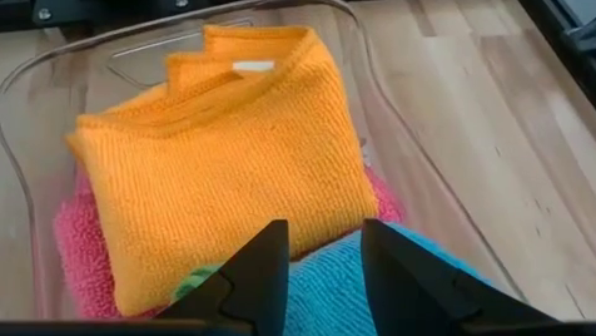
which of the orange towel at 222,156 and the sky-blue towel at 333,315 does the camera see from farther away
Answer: the orange towel
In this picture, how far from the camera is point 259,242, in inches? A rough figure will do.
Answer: 4 inches
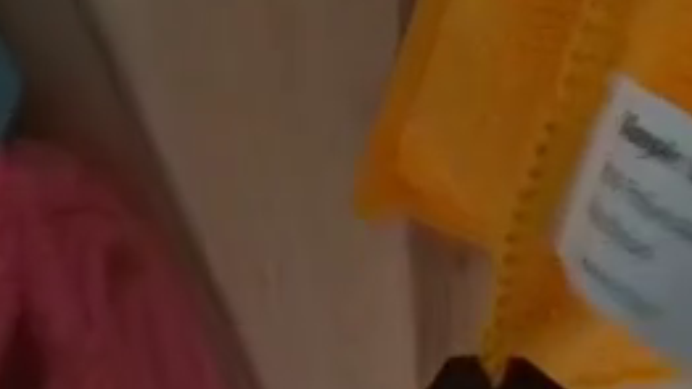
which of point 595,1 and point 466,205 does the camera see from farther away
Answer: point 466,205
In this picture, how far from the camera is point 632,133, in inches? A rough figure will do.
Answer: 5 inches
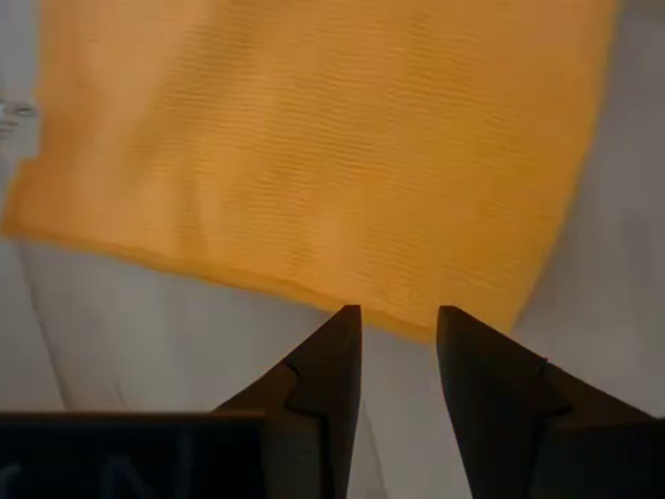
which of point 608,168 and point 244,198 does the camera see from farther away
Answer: point 244,198
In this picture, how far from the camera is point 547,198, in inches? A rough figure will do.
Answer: 6 inches
